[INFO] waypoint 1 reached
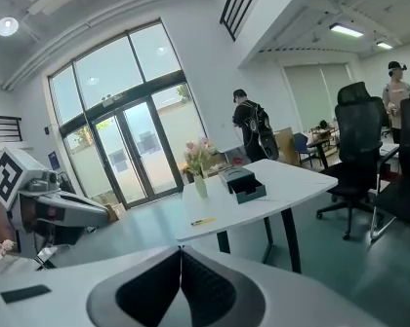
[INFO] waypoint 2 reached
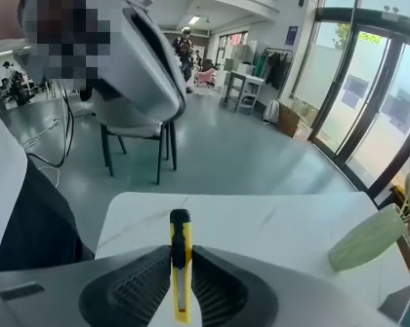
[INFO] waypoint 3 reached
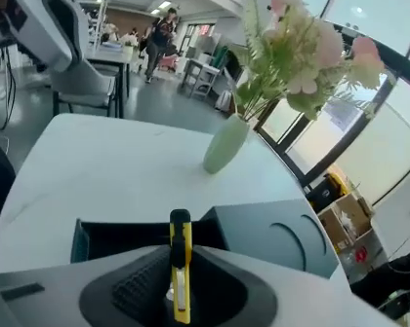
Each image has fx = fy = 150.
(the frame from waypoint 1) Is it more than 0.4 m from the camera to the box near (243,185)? Yes.
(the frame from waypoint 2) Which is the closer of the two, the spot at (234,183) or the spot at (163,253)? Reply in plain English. Comparing the spot at (234,183) with the spot at (163,253), the nearer to the camera is the spot at (163,253).
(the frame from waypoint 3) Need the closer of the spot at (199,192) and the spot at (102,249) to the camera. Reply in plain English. Depth-wise, of the spot at (199,192) and the spot at (102,249), the nearer is the spot at (102,249).
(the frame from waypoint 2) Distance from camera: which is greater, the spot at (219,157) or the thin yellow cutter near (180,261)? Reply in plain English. Of the two, the spot at (219,157) and the thin yellow cutter near (180,261), the farther is the spot at (219,157).
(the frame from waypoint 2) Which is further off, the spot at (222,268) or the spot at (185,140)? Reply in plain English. Between the spot at (222,268) and the spot at (185,140), the one lying at greater depth is the spot at (185,140).
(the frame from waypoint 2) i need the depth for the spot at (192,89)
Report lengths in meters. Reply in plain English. The distance from the camera to the spot at (192,89) is 4.1 m.
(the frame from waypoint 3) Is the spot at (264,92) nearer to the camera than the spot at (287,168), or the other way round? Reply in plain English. Between the spot at (287,168) and the spot at (264,92), the lens is nearest to the spot at (264,92).
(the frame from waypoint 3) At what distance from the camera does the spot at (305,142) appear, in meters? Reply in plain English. The camera is separated from the spot at (305,142) by 2.5 m.
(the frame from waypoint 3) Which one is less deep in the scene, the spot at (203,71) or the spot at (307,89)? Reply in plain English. For the spot at (203,71) versus the spot at (307,89), closer to the camera is the spot at (307,89).
